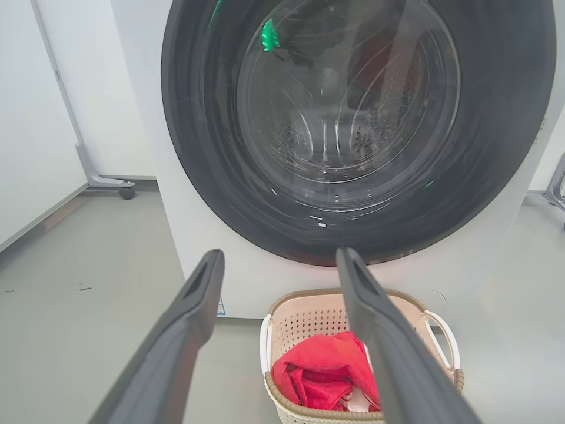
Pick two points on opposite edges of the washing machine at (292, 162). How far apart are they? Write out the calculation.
Physical span ~ 54.5 cm
Opposite edges: (155, 162), (537, 162)
Span in pixels = 537 - 155 = 382 px
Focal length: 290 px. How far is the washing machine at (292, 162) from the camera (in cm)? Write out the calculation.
Depth = focal length * physical span / span in pixels = 290 * 54.5 / 382 = 41.4 cm
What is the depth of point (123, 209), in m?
1.08
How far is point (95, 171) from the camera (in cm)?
116.5
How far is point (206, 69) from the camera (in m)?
0.37
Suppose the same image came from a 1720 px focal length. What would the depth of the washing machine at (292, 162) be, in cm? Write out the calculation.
Depth = focal length * physical span / span in pixels = 1720 * 54.5 / 382 = 245.4 cm
